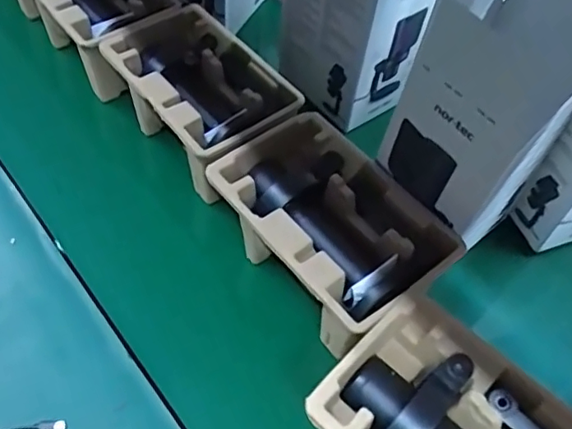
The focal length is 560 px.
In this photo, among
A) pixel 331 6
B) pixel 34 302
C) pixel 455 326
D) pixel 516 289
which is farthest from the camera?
pixel 516 289

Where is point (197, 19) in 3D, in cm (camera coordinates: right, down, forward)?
(-11.0, -24.2, 68.9)

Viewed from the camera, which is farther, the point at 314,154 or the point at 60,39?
the point at 60,39

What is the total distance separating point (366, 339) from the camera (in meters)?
0.461

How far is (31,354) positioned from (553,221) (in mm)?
550

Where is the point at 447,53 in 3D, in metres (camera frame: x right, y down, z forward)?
(0.132, -0.132, 0.469)

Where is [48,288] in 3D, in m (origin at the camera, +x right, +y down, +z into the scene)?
(-0.248, 0.077, 0.572)

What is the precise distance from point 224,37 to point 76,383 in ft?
1.417

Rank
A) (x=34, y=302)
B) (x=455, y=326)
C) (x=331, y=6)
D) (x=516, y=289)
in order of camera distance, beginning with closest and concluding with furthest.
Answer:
(x=455, y=326) → (x=34, y=302) → (x=331, y=6) → (x=516, y=289)

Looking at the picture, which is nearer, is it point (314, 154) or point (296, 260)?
point (296, 260)

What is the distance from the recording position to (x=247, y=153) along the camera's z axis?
22.72 inches

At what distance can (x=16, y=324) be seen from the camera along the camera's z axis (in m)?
0.547

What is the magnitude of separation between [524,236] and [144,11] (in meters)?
0.531

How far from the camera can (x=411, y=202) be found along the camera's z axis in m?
0.542

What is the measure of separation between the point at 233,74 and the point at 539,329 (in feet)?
1.921

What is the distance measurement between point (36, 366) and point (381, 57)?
20.01 inches

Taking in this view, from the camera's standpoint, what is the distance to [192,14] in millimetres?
704

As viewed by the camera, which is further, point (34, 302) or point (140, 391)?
point (34, 302)

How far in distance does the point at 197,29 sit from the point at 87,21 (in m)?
0.139

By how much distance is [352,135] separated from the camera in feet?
2.492

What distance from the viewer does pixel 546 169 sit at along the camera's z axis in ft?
1.992

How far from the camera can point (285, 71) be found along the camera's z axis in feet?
2.525

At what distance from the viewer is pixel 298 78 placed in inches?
30.06
